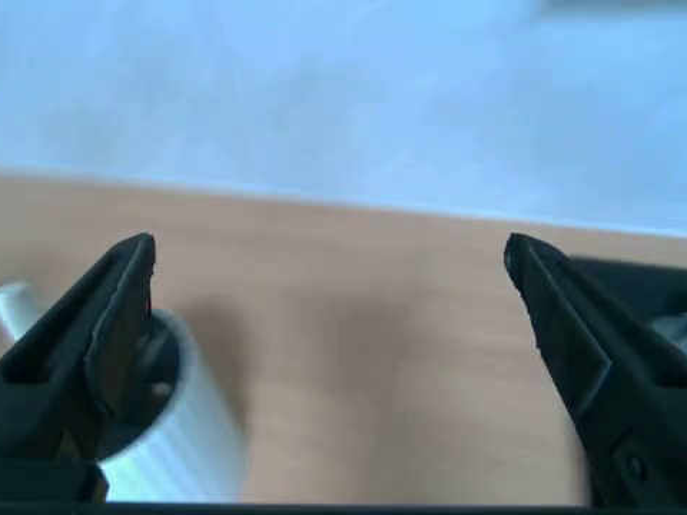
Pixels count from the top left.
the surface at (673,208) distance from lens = 68.0cm
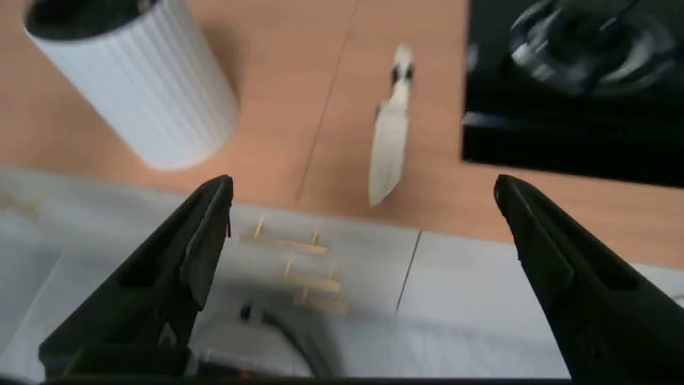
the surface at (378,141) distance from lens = 46.1cm
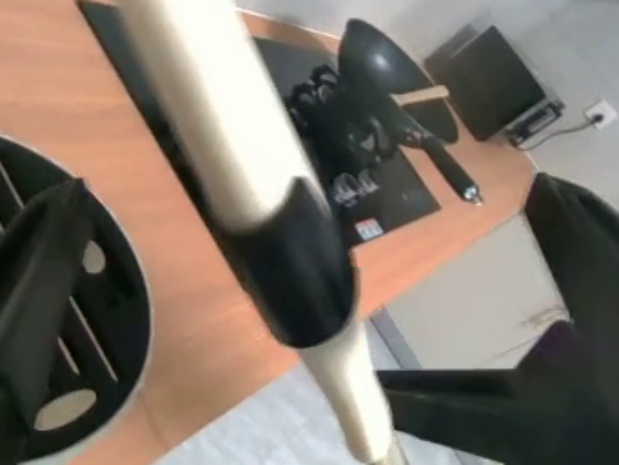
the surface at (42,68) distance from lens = 60.5cm
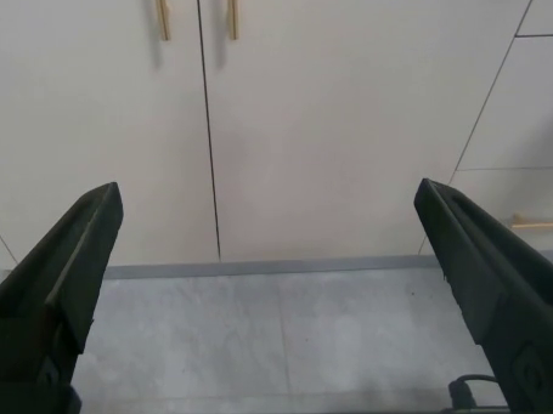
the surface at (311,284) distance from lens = 94.2cm
